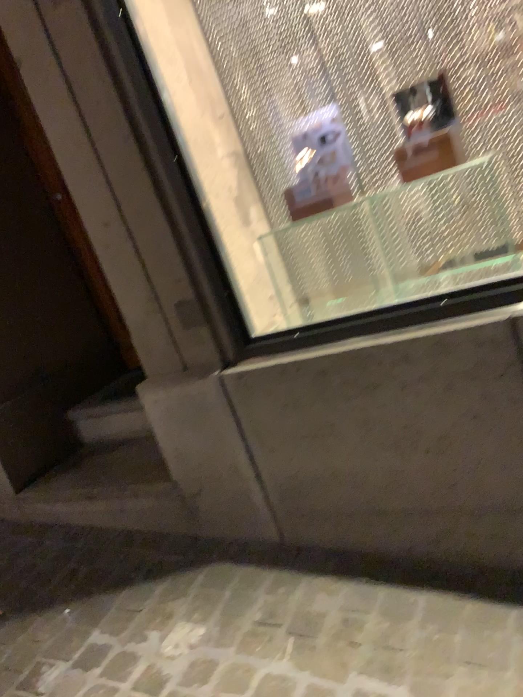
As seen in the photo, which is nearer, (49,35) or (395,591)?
(395,591)

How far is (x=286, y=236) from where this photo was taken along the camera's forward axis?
2121mm

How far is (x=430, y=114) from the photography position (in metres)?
1.48

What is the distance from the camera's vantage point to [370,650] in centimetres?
131

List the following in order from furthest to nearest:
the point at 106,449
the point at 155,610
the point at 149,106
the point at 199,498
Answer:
the point at 106,449 > the point at 199,498 > the point at 155,610 > the point at 149,106

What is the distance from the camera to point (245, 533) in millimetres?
1839

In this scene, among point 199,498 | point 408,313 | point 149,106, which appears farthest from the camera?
point 199,498

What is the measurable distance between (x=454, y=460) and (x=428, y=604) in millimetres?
347

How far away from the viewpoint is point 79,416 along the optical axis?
2.55m

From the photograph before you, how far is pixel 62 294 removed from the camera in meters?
2.75

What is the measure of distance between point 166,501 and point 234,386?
1.86 feet

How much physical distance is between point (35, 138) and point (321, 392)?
1.88 metres

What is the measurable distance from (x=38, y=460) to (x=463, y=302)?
1888mm

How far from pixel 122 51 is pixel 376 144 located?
0.82 metres

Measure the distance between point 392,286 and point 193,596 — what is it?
1.02 metres

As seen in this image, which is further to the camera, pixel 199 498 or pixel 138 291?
pixel 199 498

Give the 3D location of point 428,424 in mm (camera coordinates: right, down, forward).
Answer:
(418, 209, 1451)

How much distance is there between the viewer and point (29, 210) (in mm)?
2668

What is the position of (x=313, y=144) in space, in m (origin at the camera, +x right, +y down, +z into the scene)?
(0.15, -0.56, 1.66)

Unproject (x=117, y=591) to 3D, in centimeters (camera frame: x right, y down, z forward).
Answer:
(-43, 75, 174)

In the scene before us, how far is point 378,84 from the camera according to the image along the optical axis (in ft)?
5.80

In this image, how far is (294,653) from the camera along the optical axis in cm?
136

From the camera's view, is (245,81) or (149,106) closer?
(149,106)
